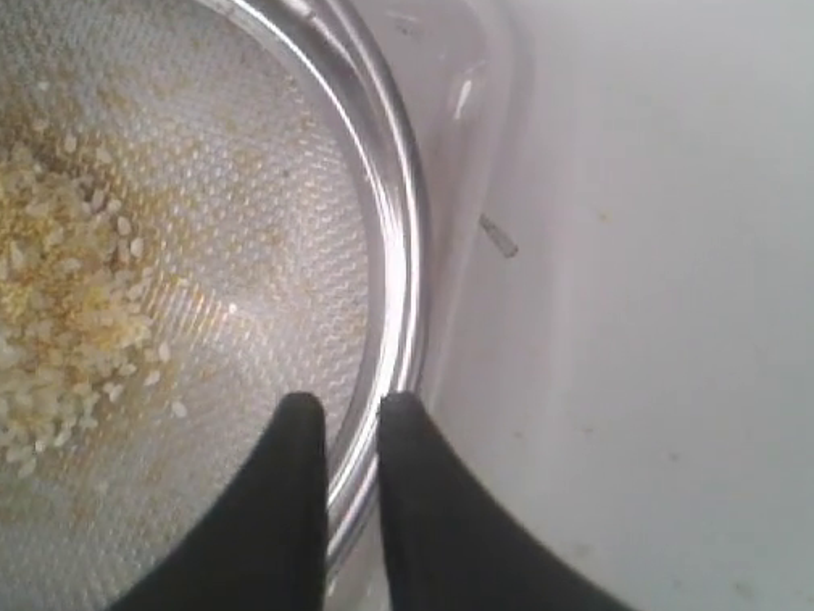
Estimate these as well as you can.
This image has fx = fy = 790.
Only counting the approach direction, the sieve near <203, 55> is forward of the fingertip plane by 123 millimetres.
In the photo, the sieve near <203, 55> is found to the left of the gripper.
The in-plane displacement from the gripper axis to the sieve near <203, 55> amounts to 35 millimetres left and 54 millimetres up.
